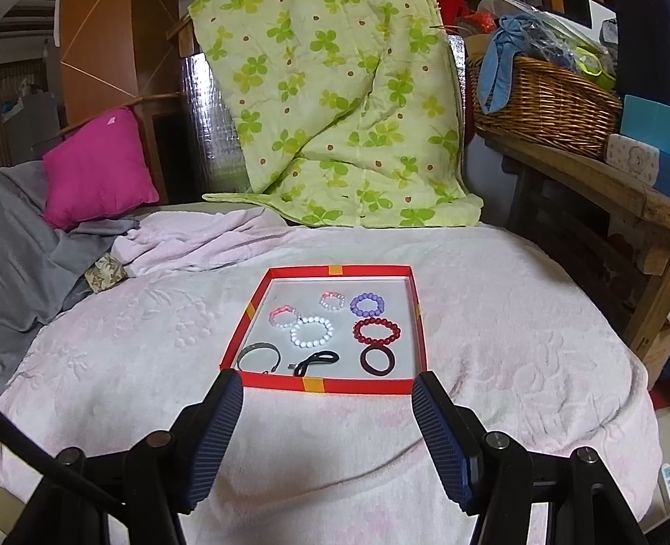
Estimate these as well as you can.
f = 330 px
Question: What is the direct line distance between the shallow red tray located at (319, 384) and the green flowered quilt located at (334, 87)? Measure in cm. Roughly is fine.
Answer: 90

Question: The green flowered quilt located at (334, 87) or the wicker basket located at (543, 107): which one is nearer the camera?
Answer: wicker basket

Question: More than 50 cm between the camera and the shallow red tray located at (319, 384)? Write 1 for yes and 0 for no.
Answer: 0

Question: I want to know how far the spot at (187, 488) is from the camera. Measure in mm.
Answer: 60

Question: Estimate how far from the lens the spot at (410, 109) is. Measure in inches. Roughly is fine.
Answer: 39

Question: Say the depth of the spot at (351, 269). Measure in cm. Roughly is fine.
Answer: 61

